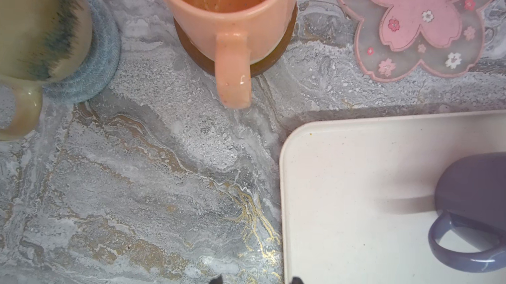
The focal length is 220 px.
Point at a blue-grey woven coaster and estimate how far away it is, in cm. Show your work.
Position in the image: (102, 63)
Edge pixels: (71, 103), (106, 6)
Apparent size = sqrt((106 - 71)^2 + (103 - 6)^2) = 103 px
True size: about 8.9 cm
Distance from the camera = focal length * true size / apparent size = 220 * 8.9 / 103 = 19.0 cm
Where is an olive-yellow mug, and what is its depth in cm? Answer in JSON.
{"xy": [9, 18], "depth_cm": 12.8}
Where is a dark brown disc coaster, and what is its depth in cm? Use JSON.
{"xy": [271, 63], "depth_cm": 20.3}
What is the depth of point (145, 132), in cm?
21.8
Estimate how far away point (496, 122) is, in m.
0.214
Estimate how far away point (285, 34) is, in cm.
20.0
